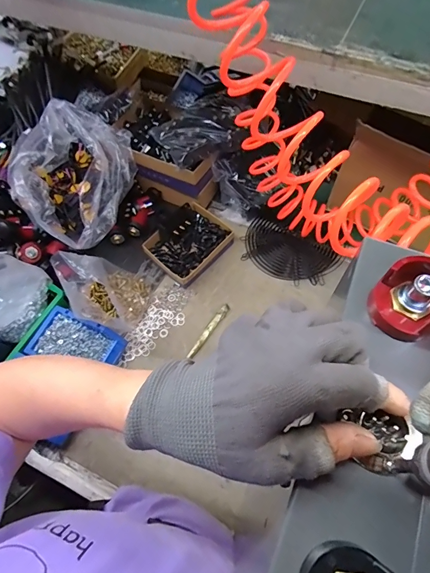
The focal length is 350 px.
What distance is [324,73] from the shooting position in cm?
52.7

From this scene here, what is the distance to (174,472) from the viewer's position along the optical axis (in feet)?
2.022

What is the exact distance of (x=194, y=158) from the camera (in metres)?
0.738

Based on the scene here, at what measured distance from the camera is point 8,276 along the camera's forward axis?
0.707m

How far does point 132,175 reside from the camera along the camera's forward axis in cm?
82.0

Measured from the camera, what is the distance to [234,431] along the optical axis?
6.71 inches

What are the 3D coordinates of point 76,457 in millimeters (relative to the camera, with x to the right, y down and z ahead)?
(-253, 311, 640)

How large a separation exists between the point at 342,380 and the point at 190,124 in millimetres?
725

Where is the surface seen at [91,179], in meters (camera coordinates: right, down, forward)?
(-0.267, -0.231, 0.772)

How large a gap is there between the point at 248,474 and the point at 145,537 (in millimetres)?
167

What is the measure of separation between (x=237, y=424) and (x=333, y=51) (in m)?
0.536

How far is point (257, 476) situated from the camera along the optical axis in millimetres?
171

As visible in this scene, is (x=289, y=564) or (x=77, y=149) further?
(x=77, y=149)

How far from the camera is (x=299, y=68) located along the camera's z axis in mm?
538

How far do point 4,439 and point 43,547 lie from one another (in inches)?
3.45

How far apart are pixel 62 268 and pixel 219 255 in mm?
343

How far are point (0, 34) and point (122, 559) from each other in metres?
1.617

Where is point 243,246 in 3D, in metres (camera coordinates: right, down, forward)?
(0.067, -0.094, 0.827)

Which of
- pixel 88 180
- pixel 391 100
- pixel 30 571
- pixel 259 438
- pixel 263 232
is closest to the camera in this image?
pixel 259 438

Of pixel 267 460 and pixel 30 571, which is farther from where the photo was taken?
pixel 30 571

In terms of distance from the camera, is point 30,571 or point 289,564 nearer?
point 289,564

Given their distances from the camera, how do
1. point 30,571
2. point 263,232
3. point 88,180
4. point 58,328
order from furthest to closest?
point 263,232
point 88,180
point 58,328
point 30,571

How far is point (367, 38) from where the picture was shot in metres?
0.510
